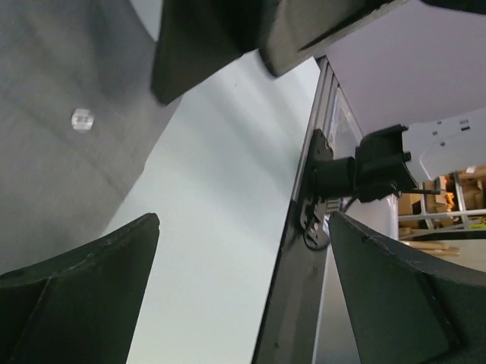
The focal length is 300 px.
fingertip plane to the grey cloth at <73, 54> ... 11.1 cm
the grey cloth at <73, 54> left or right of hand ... left
